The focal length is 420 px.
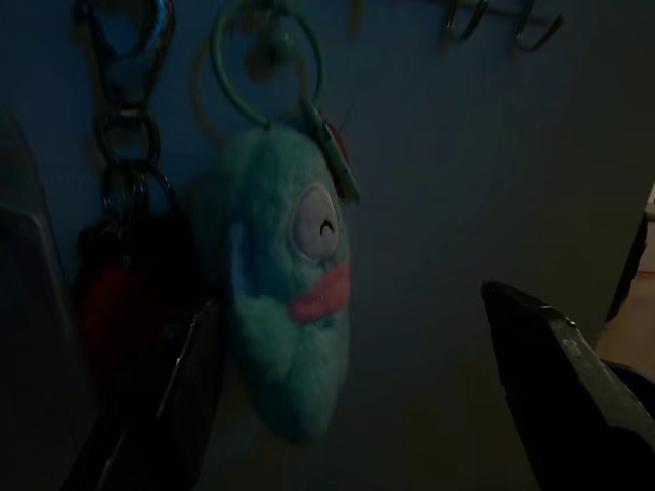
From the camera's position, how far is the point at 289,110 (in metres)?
0.15

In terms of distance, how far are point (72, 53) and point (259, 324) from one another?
0.09m

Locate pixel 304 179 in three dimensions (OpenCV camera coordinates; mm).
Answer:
(-7, -17, 111)

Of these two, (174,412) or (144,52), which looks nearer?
(174,412)

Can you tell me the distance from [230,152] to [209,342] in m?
0.05

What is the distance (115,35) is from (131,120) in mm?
23

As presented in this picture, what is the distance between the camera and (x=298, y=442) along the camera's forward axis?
0.350 ft

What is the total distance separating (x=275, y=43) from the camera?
140 mm

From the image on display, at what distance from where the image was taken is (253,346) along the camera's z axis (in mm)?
96

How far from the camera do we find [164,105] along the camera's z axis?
13.0 centimetres

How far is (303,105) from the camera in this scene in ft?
0.50

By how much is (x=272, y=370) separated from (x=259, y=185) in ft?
0.14

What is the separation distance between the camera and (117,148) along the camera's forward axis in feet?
0.42

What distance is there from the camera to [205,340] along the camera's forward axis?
0.09 metres

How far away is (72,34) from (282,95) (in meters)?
0.06

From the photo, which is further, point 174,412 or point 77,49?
point 77,49

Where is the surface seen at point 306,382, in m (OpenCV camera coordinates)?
(-0.007, 0.036, 0.107)

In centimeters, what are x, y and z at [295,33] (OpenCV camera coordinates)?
(-1.3, -7.2, 14.3)

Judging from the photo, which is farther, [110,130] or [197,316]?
[110,130]

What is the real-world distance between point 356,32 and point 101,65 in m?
0.09

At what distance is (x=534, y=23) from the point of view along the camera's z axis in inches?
7.91
